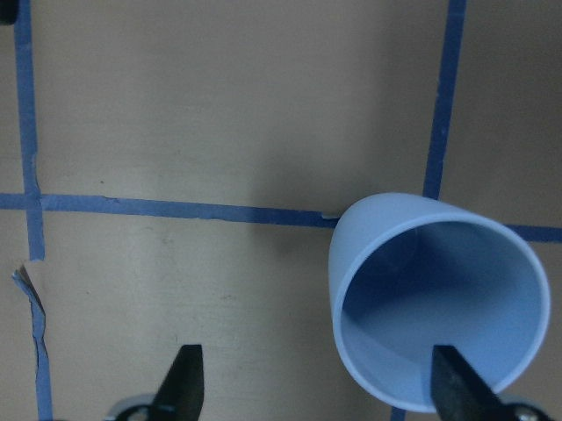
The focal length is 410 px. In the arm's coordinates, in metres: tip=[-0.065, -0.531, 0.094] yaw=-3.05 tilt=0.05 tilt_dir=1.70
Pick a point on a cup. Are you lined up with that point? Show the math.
Cup: pixel (426, 272)
Spot straight below the gripper: (303, 278)
Gap right in the picture ≈ 0.071 m
Gap up in the picture ≈ 0.009 m
Picture right, in the arm's axes = (cos(yaw), sin(yaw)) = (cos(-3.05), sin(-3.05)) = (-0.996, -0.091)
Picture up, in the arm's axes = (-sin(yaw), cos(yaw)) = (0.091, -0.996)
Move = gap right × picture right + gap up × picture up = 0.071 × (-0.996, -0.091) + 0.009 × (0.091, -0.996) = (-0.070, -0.015) m
New position = tip + move = (-0.065, -0.531) + (-0.070, -0.015) = (-0.135, -0.546) m
Distance to move = √((-0.070)² + (-0.015)²) = 0.072 m
Lined up (within 0.02 m)? 0.072 ≥ 0.02, so no
